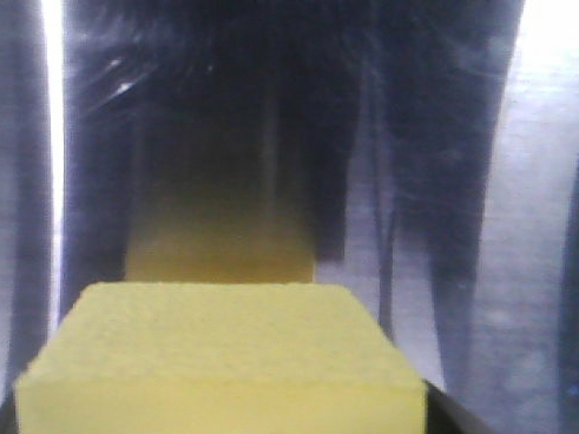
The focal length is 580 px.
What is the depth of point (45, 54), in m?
0.140
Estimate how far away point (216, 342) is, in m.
0.085
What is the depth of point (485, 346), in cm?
15.4
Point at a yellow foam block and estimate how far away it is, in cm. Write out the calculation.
Pixel: (209, 425)
Opposite edges: (20, 424), (423, 424)
Apparent size = 423 − 20 = 403 px
Real size ≈ 5.2 cm
Distance from the camera = focal length × real size / apparent size = 580 × 5.2 / 403 = 7.5 cm
